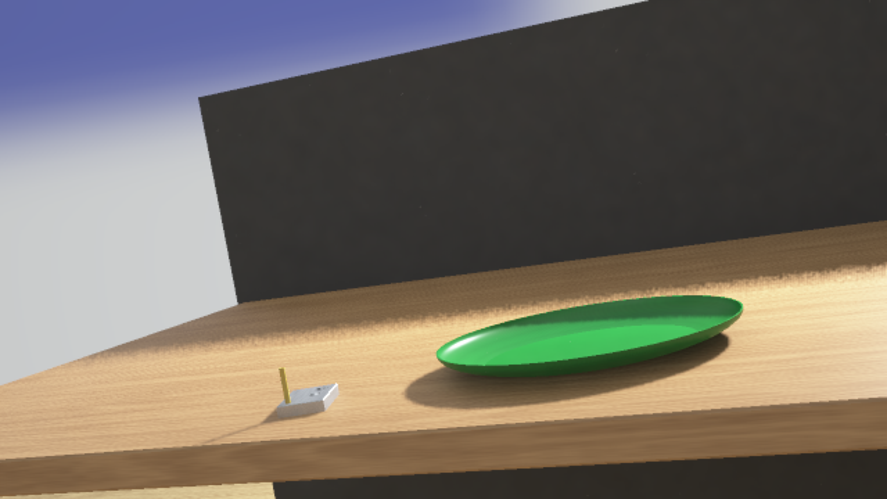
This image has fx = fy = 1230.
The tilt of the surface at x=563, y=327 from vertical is 73 degrees.
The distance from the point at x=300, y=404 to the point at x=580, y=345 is 9.1 in.
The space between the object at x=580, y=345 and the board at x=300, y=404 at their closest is 3.3 in.
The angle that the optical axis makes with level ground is 5 degrees.
